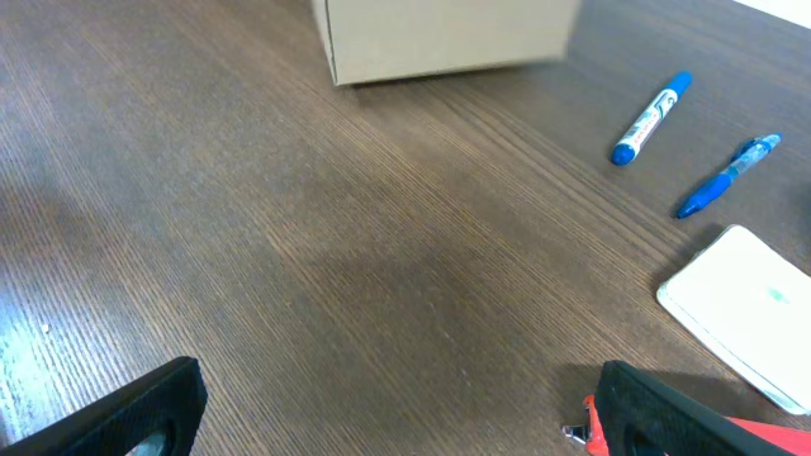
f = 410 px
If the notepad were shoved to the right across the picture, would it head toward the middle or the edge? the edge
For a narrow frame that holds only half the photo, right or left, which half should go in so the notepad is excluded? left
